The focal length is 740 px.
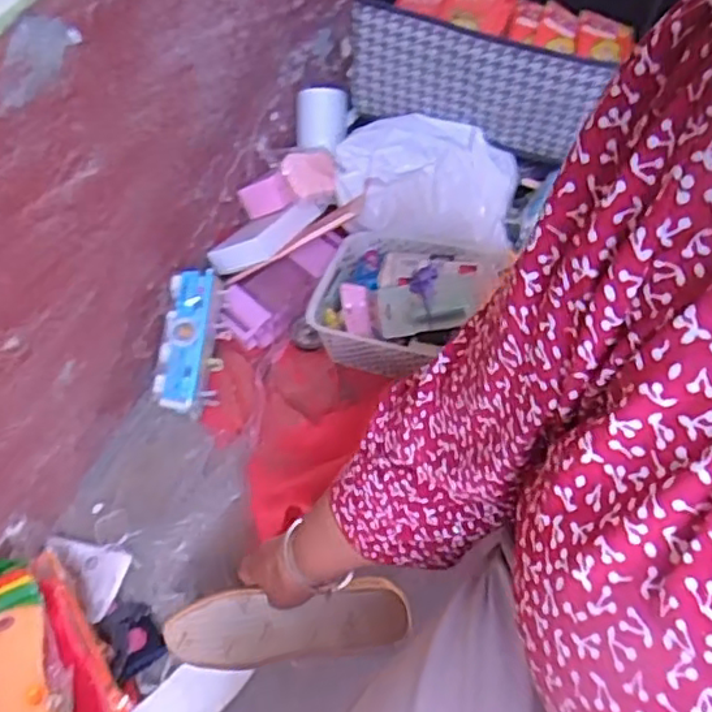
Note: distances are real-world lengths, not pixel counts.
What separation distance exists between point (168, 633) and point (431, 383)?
1.418 feet

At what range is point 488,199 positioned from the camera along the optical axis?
1.089 m

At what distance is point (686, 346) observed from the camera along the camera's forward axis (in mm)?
216

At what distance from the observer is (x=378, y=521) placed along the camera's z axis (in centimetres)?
48.9

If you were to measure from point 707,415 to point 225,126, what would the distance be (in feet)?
3.098

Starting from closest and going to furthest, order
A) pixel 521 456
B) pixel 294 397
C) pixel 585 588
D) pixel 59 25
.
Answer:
pixel 585 588 < pixel 521 456 < pixel 59 25 < pixel 294 397

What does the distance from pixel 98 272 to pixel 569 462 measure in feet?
2.477

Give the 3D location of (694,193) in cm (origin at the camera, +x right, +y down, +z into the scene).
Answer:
(9.8, -4.7, 21.4)

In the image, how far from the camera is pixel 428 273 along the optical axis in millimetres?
1018

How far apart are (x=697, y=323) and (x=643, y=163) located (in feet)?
0.172

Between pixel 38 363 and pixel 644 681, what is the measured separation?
2.538ft

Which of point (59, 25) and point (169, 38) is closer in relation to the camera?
point (59, 25)

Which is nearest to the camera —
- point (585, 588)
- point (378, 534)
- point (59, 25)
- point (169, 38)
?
point (585, 588)

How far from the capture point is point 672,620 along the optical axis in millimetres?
218

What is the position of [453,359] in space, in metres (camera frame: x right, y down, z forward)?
(0.055, 0.002, 0.414)

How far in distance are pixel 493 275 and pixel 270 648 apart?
0.572m

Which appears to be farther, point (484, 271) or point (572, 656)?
point (484, 271)

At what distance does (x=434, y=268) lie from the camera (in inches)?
40.21

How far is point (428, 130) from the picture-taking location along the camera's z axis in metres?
1.063

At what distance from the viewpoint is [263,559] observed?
0.619 m

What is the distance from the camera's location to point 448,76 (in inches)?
40.47

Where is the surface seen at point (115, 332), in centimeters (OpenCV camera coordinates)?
(-30.8, -3.0, 96.2)

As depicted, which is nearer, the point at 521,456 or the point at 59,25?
the point at 521,456
